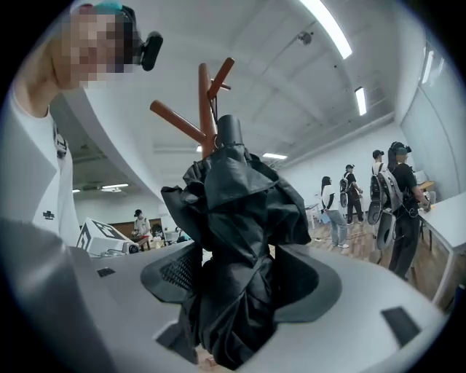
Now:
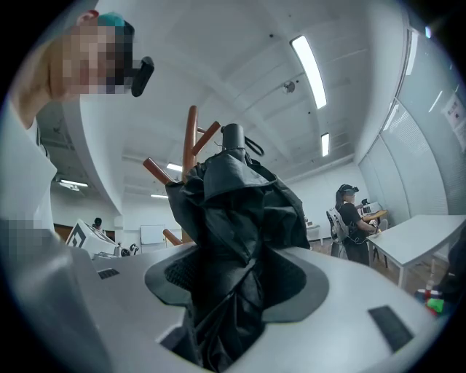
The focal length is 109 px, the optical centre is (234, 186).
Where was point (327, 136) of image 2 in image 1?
[361, 91]
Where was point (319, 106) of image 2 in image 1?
[344, 57]
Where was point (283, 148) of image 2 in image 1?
[315, 110]
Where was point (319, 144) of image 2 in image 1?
[354, 101]
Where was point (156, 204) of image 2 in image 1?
hidden
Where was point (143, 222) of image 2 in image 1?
hidden
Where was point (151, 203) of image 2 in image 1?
hidden
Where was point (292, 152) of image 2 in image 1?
[325, 114]
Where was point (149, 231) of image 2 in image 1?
hidden
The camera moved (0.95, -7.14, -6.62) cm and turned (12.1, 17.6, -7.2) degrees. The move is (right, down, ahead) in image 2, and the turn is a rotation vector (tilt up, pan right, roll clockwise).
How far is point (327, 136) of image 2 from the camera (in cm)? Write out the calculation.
In image 1: (361, 91)
Lens distortion: too large to triangulate
Depth by eye ≈ 230.0 cm
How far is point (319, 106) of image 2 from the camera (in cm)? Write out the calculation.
In image 1: (344, 57)
Lens distortion: too large to triangulate
Depth by eye ≈ 147.3 cm
